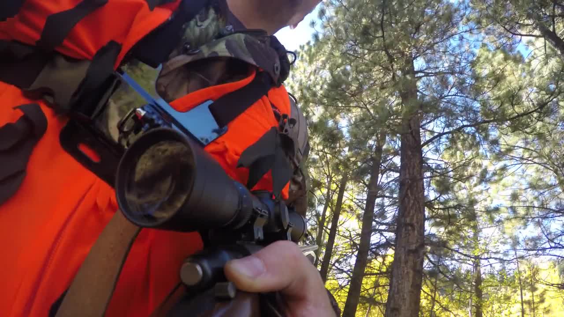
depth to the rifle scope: 385 millimetres.
